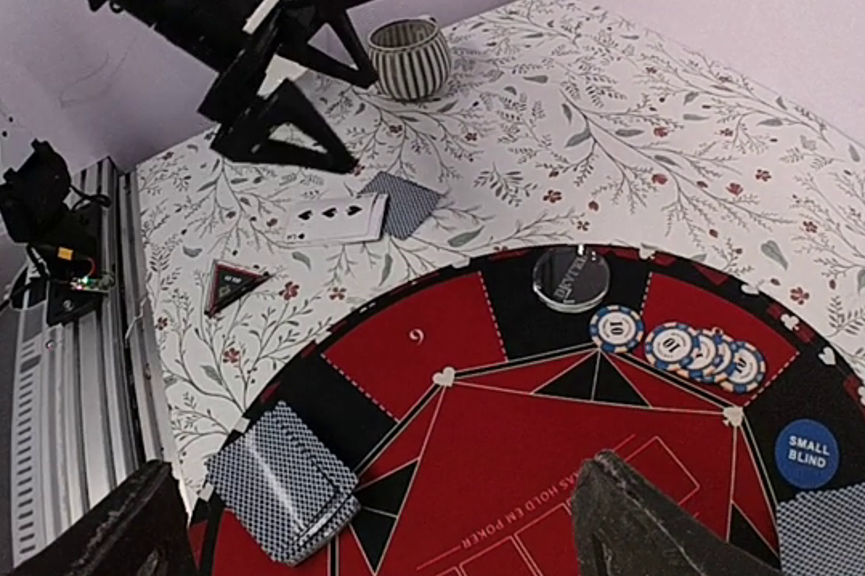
<question>To close the sideways distance to the blue disc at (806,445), should the arm shift right or left as seen by the wrist camera?
1. left
2. right</question>
<answer>2</answer>
<question>If the image were flipped only top to bottom, which side of the blue disc would the playing card at (342,220) be on, left or right?
1. left
2. right</question>
<answer>1</answer>
